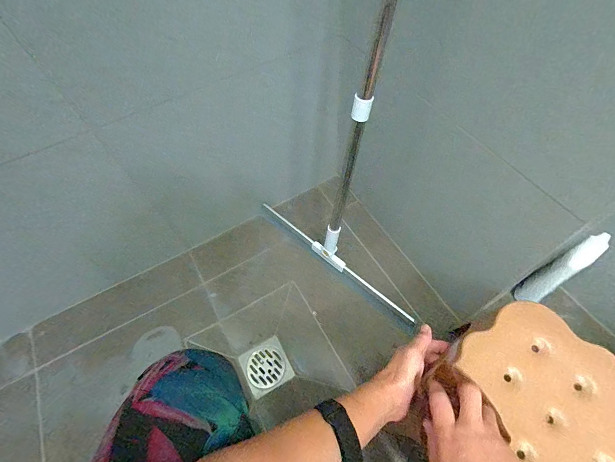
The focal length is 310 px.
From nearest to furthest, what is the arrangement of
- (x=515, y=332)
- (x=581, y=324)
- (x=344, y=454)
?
(x=344, y=454) → (x=515, y=332) → (x=581, y=324)

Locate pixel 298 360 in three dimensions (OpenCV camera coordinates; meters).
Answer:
(-0.021, 0.288, 0.700)

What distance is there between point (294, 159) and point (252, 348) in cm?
47.2

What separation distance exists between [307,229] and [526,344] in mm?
553

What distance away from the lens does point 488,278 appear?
0.677 metres

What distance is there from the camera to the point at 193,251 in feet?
2.737

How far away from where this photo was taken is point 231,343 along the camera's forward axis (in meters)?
0.724

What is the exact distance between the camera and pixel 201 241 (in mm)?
834

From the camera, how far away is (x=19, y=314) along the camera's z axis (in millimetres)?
672

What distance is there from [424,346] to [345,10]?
585 millimetres

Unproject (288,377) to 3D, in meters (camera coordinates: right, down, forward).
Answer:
(-0.042, 0.318, 0.683)

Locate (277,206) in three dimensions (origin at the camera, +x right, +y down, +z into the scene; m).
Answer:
(-0.085, -0.069, 0.904)

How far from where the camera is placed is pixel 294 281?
0.789 metres

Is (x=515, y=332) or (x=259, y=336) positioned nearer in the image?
(x=515, y=332)

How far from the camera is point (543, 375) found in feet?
1.328

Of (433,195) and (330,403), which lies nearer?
(330,403)

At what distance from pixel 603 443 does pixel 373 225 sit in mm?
547

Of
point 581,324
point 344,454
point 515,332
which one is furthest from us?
point 581,324

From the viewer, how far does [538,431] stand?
0.378 metres

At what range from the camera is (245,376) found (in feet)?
2.268

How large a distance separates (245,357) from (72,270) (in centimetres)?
41.2

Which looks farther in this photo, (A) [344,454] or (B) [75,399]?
(B) [75,399]

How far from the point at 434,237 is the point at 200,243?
1.958 feet
